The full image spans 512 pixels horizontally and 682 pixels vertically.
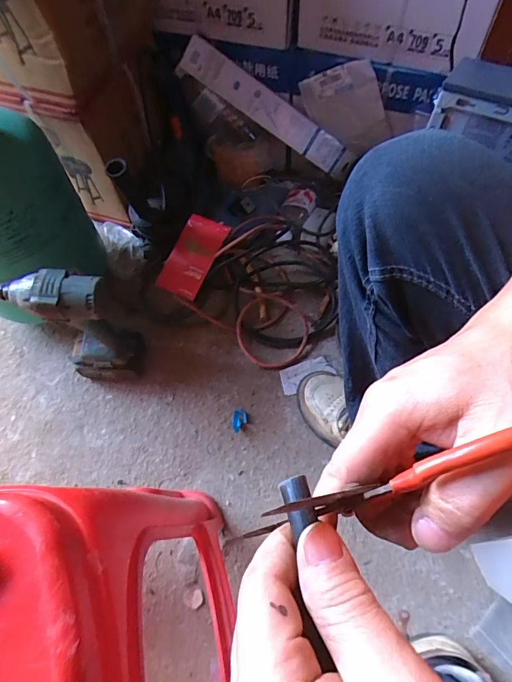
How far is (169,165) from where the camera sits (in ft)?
2.731

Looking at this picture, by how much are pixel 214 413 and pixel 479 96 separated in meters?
0.562

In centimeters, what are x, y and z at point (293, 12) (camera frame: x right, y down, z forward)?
(6.0, -52.7, 65.9)

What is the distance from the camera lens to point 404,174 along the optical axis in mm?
287

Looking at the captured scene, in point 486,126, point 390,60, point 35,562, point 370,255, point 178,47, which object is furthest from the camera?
point 178,47

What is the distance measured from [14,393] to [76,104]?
502mm

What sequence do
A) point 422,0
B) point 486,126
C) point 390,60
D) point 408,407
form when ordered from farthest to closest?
point 390,60 > point 422,0 > point 486,126 > point 408,407

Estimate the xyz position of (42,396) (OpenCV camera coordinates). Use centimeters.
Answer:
(-37.9, 9.9, 72.9)

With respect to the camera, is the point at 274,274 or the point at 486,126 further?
the point at 274,274

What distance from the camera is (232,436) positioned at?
678 millimetres

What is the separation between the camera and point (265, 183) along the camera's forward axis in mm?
889

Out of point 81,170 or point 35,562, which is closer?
point 35,562

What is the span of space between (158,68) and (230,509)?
0.805m

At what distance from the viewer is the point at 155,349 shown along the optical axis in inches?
30.12

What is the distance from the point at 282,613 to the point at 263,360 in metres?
0.596

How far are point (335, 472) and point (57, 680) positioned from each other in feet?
0.545

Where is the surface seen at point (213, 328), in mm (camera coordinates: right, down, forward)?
(-79, -24, 770)

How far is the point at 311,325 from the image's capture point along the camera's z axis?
765 mm

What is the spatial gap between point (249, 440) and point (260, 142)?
59.9 centimetres

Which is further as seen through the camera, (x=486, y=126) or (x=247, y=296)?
(x=247, y=296)

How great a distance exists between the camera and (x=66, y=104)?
0.656m

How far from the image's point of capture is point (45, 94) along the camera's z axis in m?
0.654

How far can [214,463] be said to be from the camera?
2.170 feet
